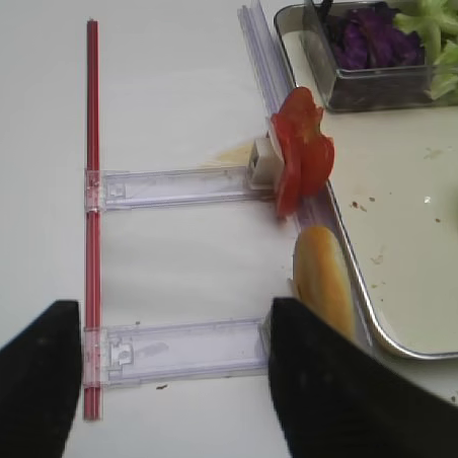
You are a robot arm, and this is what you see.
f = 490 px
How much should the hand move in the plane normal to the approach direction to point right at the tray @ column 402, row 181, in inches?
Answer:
Move the gripper 7.2 in right and 1.8 in down.
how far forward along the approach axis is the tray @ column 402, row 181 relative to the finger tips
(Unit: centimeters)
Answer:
About 27.6 cm.
